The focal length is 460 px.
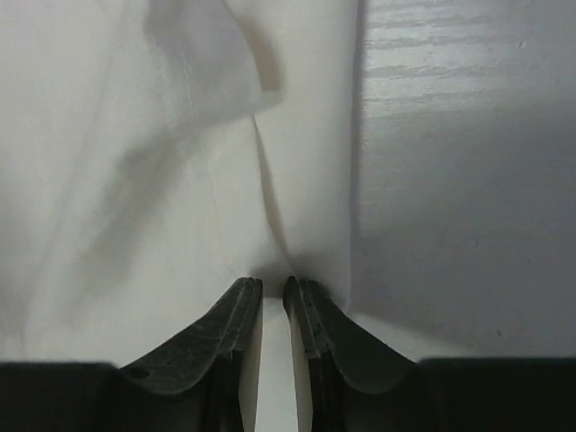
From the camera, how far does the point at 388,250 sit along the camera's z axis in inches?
5.34

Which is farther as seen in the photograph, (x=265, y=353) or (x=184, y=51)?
(x=265, y=353)

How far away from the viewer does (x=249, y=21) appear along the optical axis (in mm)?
121

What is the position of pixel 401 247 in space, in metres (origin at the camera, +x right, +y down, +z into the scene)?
(0.033, 0.009, 0.134)

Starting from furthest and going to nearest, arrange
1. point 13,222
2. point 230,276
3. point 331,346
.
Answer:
point 13,222 → point 230,276 → point 331,346

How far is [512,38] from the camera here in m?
0.11

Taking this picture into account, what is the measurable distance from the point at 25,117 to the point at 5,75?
16 mm

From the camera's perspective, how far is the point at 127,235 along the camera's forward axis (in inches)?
6.21

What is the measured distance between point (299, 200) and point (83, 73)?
83 mm

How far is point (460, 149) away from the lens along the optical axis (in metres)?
0.12

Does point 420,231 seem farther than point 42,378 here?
Yes

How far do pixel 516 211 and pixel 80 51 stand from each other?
5.45 inches

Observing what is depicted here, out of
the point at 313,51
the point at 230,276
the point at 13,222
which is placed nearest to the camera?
the point at 313,51

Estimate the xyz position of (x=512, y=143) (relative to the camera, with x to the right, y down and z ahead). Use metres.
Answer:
(0.054, -0.017, 0.113)

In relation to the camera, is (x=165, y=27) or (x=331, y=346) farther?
(x=165, y=27)

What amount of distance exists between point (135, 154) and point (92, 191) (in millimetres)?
23

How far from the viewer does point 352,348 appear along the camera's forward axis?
8.5cm

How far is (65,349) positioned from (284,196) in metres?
0.13

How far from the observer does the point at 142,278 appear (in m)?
0.17

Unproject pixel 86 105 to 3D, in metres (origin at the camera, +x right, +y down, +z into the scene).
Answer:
(-0.067, -0.037, 0.152)

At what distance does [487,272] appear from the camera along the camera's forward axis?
0.415 feet

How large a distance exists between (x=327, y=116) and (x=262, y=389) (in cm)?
10.3

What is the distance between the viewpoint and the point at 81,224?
156mm
